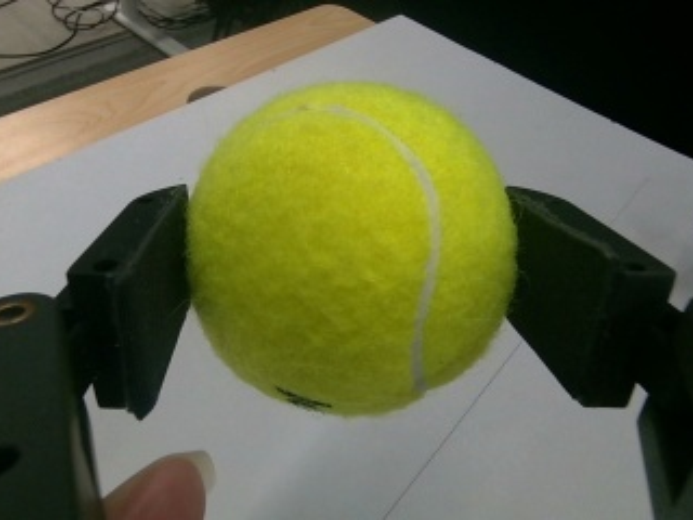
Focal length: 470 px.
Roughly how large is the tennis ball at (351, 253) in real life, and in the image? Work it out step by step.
Physical size ≈ 6.6 cm
Endpoints: (351, 83), (351, 414)
Apparent size = 414 - 83 = 331 px
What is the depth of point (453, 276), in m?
0.08
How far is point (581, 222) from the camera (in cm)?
9.0
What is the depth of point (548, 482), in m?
0.22
